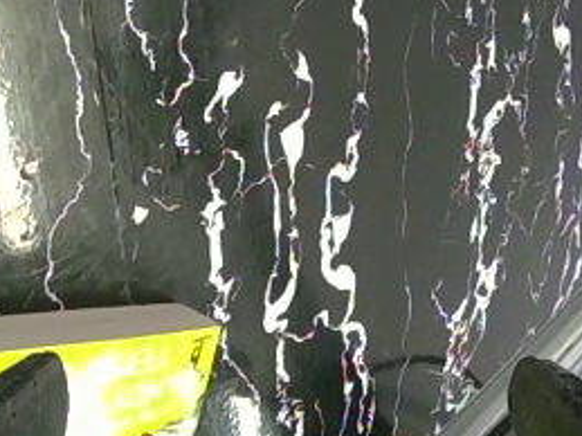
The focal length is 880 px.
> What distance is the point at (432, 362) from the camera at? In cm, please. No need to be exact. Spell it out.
Fifty-three centimetres
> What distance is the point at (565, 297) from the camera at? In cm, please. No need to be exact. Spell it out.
Sixty-eight centimetres
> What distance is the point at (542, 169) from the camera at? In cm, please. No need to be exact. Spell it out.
Fifty-six centimetres
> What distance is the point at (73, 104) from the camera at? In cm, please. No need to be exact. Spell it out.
Twenty-seven centimetres
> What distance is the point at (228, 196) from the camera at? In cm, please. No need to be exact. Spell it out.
Thirty-three centimetres
